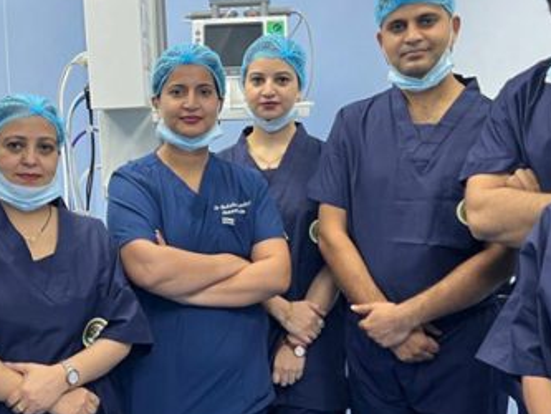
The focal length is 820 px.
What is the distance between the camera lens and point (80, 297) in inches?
58.1

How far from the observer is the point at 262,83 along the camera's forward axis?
2007 millimetres

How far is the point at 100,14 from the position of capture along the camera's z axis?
80.3 inches

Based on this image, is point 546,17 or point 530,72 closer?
point 530,72

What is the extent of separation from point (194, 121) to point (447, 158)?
537 millimetres

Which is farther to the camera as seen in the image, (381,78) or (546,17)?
(381,78)

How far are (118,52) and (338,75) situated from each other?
132 cm

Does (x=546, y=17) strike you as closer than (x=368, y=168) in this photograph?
No

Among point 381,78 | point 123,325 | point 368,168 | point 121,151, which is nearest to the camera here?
point 123,325

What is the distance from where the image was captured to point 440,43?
1.79 meters

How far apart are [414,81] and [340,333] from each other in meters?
0.60

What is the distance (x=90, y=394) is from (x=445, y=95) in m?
0.99

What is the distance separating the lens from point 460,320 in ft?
5.70

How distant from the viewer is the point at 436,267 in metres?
1.73

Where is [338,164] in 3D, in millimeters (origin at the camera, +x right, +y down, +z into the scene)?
(140, -95, 1869)

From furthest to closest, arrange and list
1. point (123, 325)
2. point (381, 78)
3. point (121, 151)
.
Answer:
point (381, 78), point (121, 151), point (123, 325)

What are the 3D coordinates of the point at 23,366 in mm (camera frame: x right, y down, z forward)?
(-444, 282, 1403)

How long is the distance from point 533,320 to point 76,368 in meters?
0.77

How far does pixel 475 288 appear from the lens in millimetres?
1679

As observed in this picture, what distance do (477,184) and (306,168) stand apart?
547 millimetres

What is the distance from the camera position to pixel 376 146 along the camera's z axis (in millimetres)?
1814

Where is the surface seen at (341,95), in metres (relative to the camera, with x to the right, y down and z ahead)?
(0.25, -0.43, 3.18)

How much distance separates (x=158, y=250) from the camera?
1.59 m
